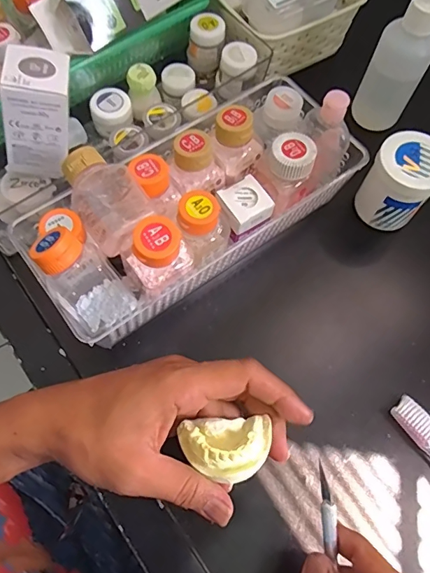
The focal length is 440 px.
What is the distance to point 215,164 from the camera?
366 mm

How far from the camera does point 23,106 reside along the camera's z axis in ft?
1.020

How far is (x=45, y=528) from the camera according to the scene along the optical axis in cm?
39.6

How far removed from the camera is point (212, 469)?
10.54 inches

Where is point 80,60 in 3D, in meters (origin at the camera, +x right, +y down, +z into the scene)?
(-0.117, -0.194, 0.389)

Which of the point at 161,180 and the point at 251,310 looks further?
the point at 251,310

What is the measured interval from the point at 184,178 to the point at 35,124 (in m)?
0.118

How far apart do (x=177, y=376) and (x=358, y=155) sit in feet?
0.763

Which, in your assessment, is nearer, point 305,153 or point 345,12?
point 305,153

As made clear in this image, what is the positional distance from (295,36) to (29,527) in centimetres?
52.0

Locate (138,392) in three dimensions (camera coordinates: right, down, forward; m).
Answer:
(-0.046, 0.064, 0.262)

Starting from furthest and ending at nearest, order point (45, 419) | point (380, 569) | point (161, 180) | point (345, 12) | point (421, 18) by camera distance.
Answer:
point (345, 12) → point (421, 18) → point (161, 180) → point (45, 419) → point (380, 569)

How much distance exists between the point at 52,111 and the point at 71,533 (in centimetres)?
36.6

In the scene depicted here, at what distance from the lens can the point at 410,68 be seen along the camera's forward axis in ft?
1.297

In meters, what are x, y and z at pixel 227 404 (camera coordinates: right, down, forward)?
(0.008, 0.080, 0.298)

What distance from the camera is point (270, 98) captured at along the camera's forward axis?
1.196 feet

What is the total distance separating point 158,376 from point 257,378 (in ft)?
0.198

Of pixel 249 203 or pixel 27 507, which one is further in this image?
pixel 27 507

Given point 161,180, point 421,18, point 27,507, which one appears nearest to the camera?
point 161,180

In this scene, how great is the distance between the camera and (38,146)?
339 millimetres

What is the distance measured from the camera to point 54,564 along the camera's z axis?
1.267ft

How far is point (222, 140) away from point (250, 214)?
64mm

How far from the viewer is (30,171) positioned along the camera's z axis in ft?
1.161
